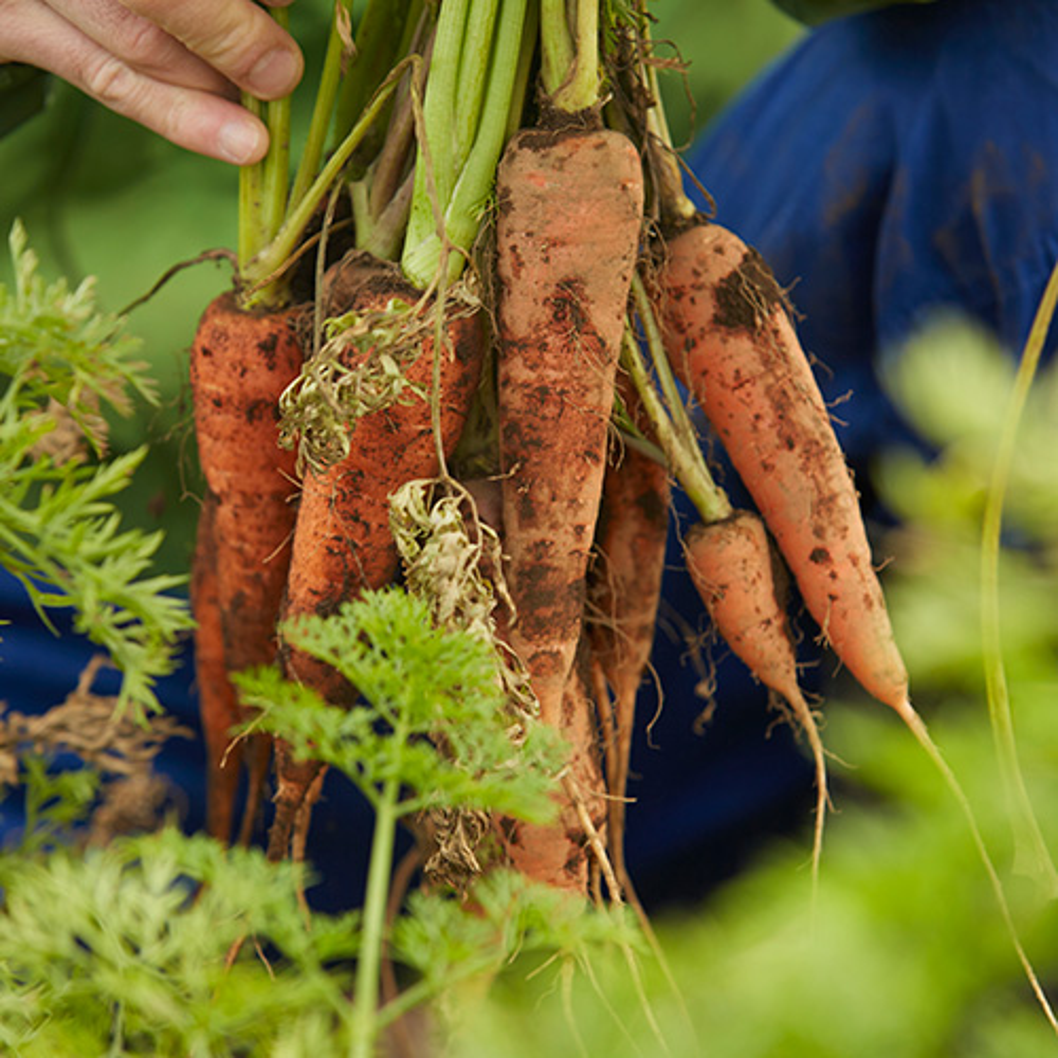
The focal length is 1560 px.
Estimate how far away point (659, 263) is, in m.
0.444
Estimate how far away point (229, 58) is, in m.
0.418
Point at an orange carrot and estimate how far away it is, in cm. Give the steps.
Position in the image: (559, 390)
Endpoints: (546, 872), (578, 130)
Apparent size = √((578 − 546)² + (872 − 130)²) = 743 px
True size ≈ 19.5 cm
Distance from the camera = focal length × true size ÷ apparent size = 1560 × 19.5 ÷ 743 = 40.9 cm
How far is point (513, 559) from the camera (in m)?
0.417
